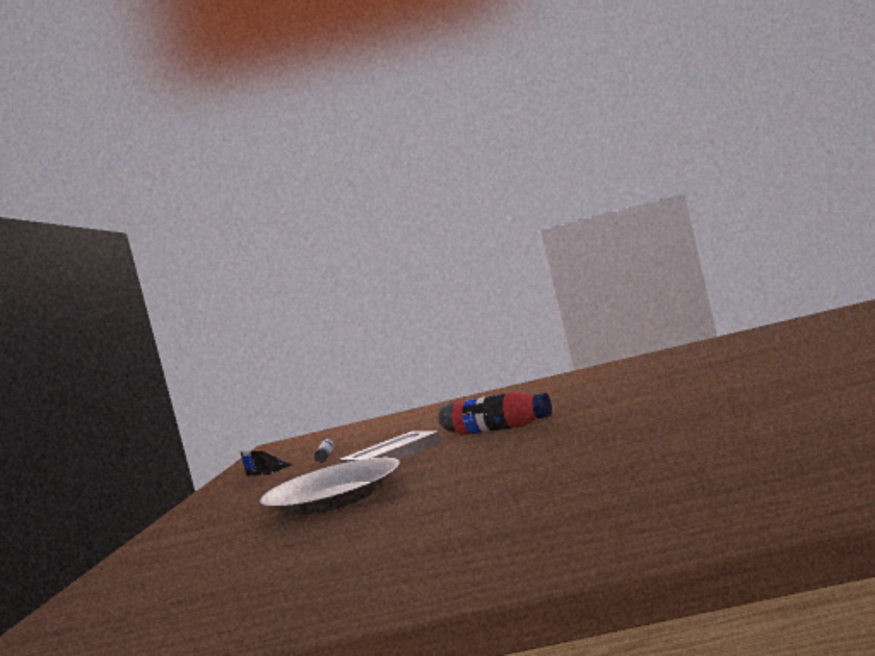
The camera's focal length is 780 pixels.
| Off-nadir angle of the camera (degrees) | 87 |
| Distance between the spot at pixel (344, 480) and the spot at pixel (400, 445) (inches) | 4.2 |
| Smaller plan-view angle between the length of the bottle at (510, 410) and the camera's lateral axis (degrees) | 28 |
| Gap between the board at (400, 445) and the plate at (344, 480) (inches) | 0.8 |
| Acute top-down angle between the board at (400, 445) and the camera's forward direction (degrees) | 52 |
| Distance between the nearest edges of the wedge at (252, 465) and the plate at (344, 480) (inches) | 7.4 |
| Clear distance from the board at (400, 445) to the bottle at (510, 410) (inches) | 0.8 |
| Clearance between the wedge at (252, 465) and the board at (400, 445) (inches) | 6.0 |
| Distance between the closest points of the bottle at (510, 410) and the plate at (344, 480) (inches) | 5.3 |
